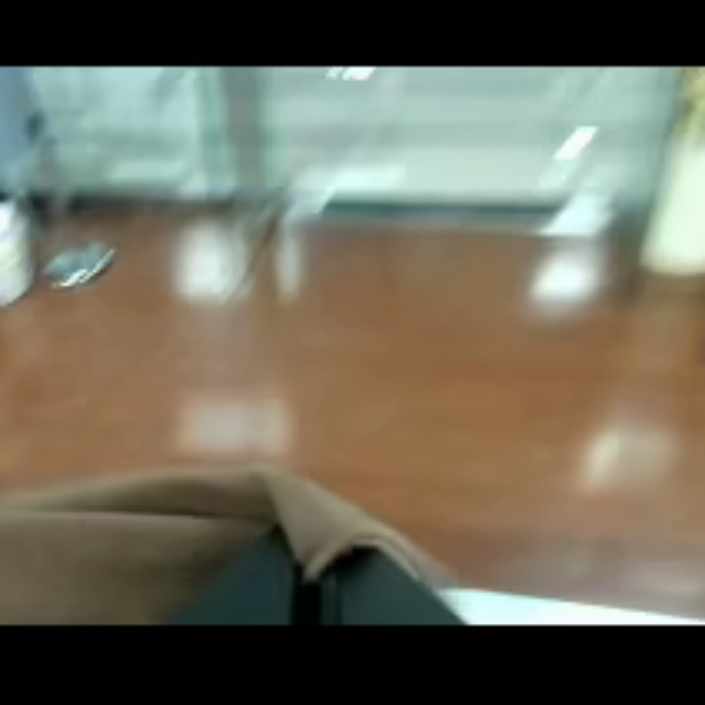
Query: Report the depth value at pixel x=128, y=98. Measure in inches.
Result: 42.3
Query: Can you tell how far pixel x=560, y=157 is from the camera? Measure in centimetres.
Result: 102.8
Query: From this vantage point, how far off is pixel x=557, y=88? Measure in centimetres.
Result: 96.9
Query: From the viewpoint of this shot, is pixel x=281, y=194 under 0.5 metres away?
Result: No
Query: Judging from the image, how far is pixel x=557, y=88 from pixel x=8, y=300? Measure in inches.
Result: 29.1
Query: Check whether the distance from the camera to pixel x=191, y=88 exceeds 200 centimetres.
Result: No
